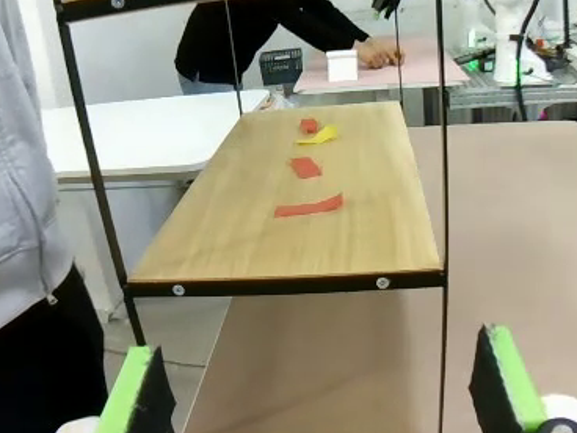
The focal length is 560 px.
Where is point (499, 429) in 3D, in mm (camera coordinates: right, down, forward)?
(47, 48, 116)

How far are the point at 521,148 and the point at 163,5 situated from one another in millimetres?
783

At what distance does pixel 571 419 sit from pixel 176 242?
334 millimetres

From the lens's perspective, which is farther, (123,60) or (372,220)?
(123,60)

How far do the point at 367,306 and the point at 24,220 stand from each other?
373 mm

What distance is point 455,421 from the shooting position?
415 millimetres

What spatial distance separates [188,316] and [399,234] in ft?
5.800

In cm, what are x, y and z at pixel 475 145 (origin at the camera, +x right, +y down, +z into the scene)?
(32.9, -12.4, 95.3)

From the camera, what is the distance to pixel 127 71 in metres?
2.270

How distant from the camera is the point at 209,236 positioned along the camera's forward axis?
40.4 cm

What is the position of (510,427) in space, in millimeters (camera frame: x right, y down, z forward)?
(47, 45, 108)

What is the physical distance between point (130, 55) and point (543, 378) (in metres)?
2.219

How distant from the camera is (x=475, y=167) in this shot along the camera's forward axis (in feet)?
2.849

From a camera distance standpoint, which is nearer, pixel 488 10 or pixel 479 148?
pixel 479 148

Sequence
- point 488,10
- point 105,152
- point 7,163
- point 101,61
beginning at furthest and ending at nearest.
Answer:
point 488,10
point 101,61
point 105,152
point 7,163

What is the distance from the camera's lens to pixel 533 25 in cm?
234.6

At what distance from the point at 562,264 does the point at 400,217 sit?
0.997 ft

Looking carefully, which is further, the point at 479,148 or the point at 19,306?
the point at 479,148

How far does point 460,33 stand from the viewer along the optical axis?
2716 millimetres

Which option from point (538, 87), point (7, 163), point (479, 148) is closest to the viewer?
point (7, 163)

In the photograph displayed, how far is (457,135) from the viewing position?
101.2cm

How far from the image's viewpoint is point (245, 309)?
59.6 centimetres

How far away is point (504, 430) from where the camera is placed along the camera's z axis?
0.112 m
